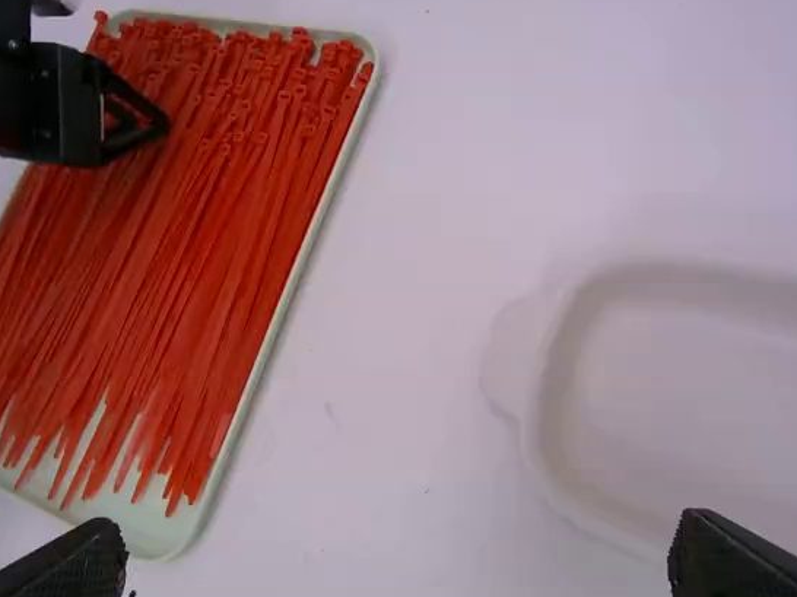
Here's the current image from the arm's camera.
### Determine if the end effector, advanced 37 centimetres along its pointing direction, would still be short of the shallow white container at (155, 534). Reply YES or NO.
NO

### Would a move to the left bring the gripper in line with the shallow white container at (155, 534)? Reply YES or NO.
YES

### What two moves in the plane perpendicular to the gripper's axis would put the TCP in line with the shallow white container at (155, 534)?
left by 14.8 centimetres, down by 18.8 centimetres

